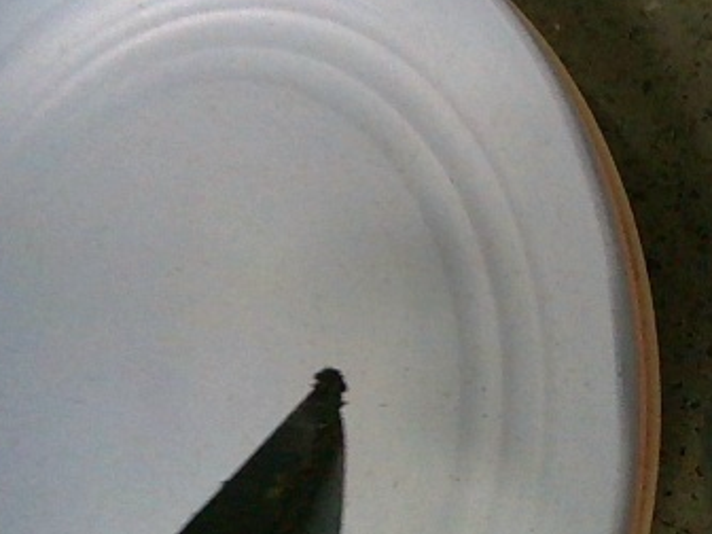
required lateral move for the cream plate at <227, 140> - Left.
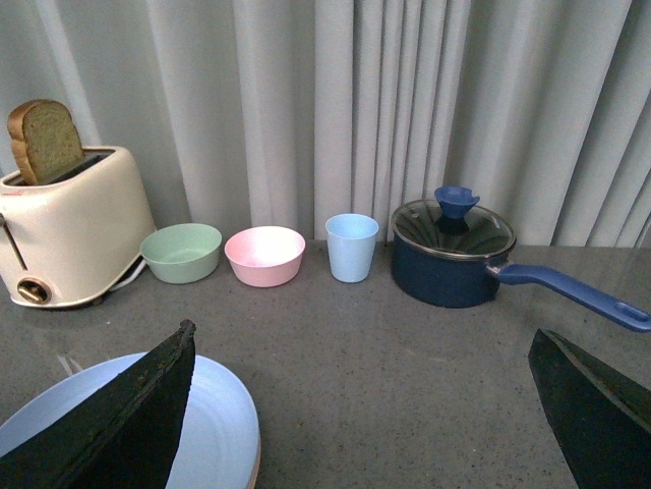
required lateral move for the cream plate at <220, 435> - Left.
